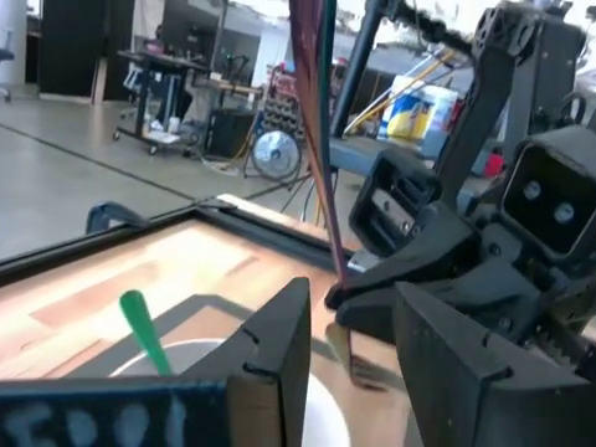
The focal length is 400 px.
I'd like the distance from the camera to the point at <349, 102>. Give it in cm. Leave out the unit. 106.5
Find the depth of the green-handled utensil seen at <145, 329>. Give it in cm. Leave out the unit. 27.0
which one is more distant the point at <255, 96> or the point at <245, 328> point at <255, 96>
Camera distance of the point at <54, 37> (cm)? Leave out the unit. 460.4
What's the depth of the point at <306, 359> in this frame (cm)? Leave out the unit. 9.1
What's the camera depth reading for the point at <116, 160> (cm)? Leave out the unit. 368.4
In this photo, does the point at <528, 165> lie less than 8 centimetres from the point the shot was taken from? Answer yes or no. no
